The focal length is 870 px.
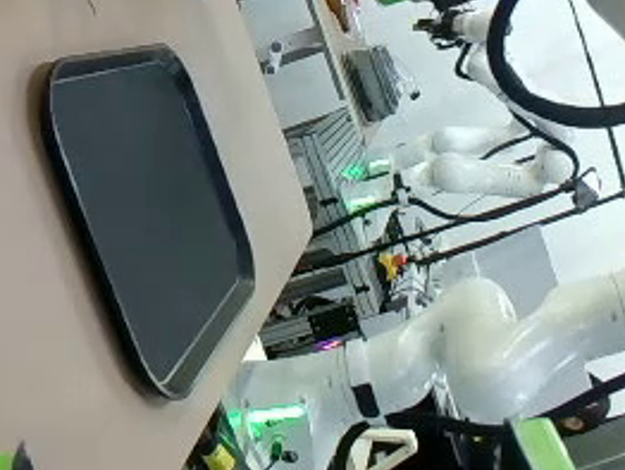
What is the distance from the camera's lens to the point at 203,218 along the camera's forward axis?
2.697ft

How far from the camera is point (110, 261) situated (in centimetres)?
59.9

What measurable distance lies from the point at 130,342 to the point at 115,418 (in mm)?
55

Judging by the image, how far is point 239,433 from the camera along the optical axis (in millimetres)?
1083

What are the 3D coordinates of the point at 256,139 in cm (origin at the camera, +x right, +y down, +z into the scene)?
(-7.5, -12.7, 114.9)

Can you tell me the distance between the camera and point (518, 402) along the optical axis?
3.490 ft

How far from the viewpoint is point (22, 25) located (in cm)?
56.7

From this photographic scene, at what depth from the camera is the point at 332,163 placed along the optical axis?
2763 millimetres

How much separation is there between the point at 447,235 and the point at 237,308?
2124 millimetres

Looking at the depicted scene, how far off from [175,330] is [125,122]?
0.175m

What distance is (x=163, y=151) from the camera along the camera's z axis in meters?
0.768

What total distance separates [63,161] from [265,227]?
521 mm

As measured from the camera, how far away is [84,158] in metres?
0.603

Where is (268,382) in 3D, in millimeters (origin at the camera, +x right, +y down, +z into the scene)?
(-59, 203, 1169)

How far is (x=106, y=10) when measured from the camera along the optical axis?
0.733 metres

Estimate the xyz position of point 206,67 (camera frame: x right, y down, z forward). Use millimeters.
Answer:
(-127, -200, 1018)
